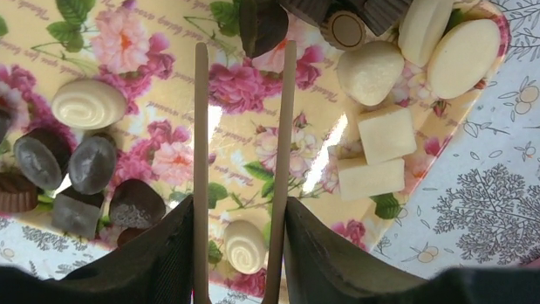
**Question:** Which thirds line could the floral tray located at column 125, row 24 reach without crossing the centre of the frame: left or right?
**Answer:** Left

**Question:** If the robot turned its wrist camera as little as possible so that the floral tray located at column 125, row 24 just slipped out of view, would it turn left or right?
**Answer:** Right

